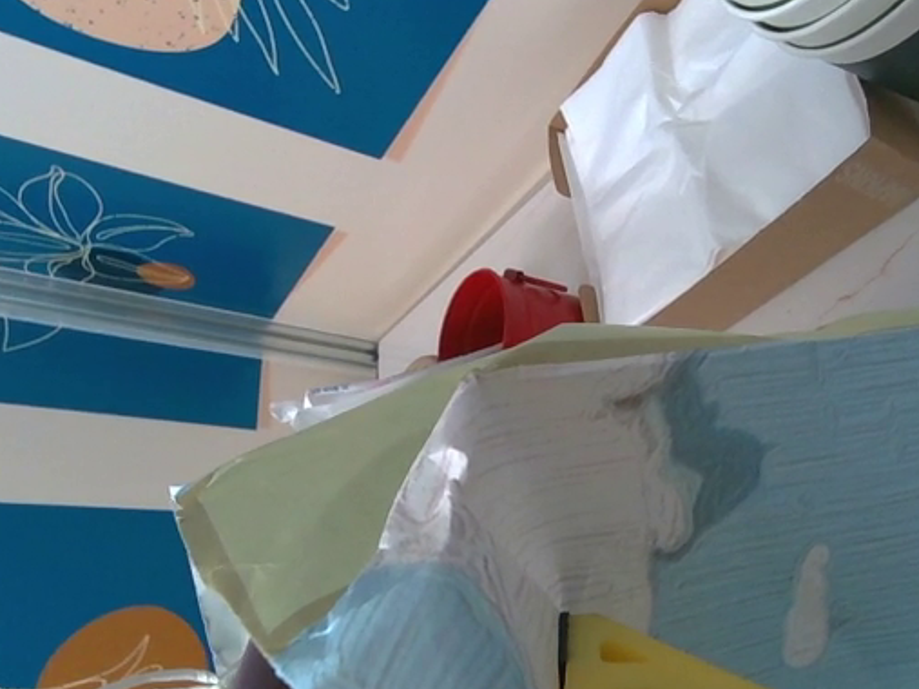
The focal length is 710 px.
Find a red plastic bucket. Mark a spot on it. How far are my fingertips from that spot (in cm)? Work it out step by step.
Where the fingertips would meet: at (559, 648), depth ≈ 9.4 cm
Red plastic bucket: at (530, 307), depth ≈ 44.2 cm
Ahead = object depth - fingertip depth = 44.2 - 9.4 = 34.8 cm
Right of the fingertips ≈ -1.3 cm
Down from the fingertips ≈ -8.7 cm
Total distance = sqrt(ahead^2 + right^2 + down^2) = sqrt(34.8^2 + (-1.3)^2 + (-8.7)^2) = 35.9 cm
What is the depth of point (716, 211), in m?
0.385
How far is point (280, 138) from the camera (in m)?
0.610
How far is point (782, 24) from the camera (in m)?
0.260
